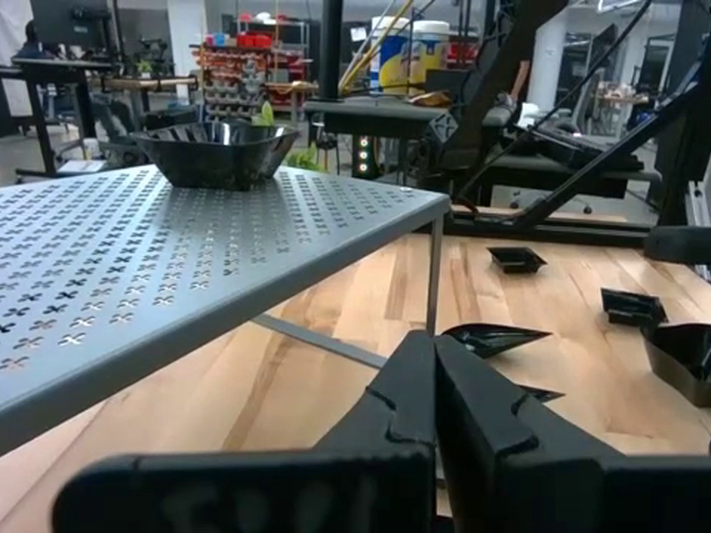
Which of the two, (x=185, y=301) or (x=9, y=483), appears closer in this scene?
(x=185, y=301)

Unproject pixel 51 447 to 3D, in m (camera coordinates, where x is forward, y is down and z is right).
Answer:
(0.334, 0.122, -0.203)

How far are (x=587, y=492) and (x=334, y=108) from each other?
43.19 inches

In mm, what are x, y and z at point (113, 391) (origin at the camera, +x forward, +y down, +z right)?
(151, 38, -73)

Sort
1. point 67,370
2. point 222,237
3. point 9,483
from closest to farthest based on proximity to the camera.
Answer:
point 67,370 < point 222,237 < point 9,483

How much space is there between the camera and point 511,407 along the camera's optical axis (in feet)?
0.226

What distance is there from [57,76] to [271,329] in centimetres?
322.3

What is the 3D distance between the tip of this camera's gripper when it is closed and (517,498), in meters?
0.054

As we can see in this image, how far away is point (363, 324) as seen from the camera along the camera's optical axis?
0.485 meters

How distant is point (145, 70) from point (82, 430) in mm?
3979

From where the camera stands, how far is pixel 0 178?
3.062m

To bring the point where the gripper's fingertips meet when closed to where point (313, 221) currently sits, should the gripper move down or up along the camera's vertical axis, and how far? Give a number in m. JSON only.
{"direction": "up", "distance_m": 0.046}

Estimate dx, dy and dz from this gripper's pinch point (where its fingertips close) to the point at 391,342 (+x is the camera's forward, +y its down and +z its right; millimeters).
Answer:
(348, 53, 16)

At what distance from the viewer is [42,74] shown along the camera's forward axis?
9.613ft

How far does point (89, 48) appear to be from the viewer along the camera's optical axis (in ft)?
10.447

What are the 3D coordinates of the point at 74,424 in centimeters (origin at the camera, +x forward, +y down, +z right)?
(35.6, 11.3, -20.0)

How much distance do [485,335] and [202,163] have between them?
28.2cm

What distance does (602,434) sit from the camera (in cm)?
33.8

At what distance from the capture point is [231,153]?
0.332 meters

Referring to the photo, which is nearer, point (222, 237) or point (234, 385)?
point (222, 237)

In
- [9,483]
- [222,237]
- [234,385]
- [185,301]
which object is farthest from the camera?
[234,385]

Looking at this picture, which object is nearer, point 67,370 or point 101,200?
point 67,370

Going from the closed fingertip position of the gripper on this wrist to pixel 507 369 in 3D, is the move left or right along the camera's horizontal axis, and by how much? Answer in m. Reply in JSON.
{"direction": "right", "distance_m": 0.115}

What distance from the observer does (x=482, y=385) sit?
0.077 metres

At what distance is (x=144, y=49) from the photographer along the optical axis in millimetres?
3751

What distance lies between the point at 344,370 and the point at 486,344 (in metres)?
0.132
